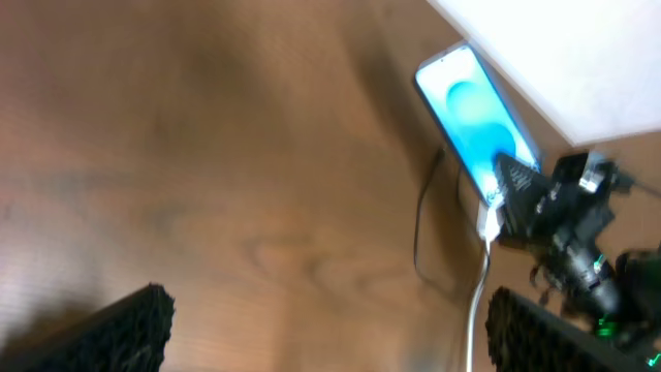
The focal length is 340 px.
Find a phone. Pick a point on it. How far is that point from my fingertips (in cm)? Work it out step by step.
Where the fingertips would meet: at (329, 305), depth ≈ 9.5 cm
Phone: at (460, 93), depth ≈ 33.4 cm
Ahead = object depth - fingertip depth = 33.4 - 9.5 = 23.9 cm
Right of the fingertips ≈ 12.8 cm
Down from the fingertips ≈ -12.6 cm
Straight-line distance = √(ahead² + right² + down²) = √(23.9² + 12.8² + (-12.6)²) = 29.9 cm
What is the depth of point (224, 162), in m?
0.41
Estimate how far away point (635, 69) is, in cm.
72.7
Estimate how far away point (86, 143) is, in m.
0.33
